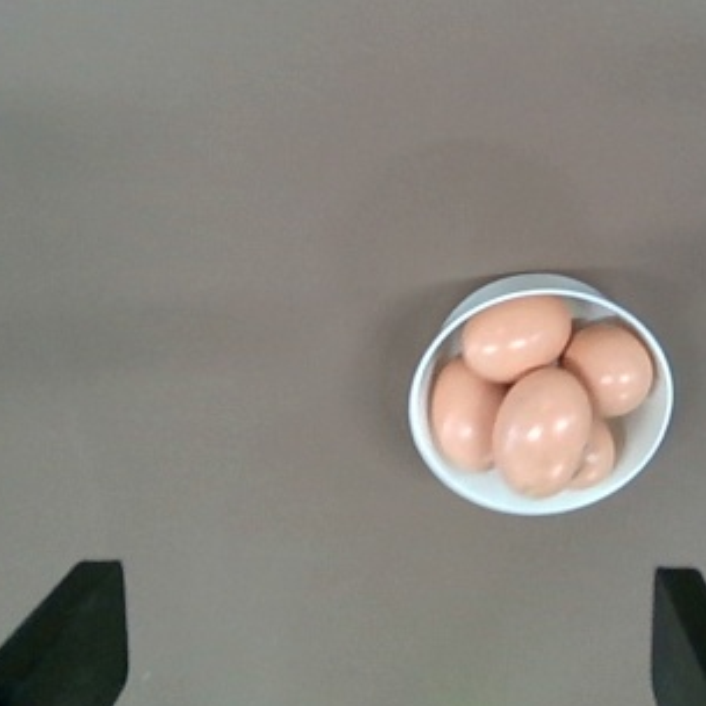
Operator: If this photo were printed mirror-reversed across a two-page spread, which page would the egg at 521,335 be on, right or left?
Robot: left
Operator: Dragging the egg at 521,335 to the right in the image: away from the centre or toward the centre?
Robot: away from the centre
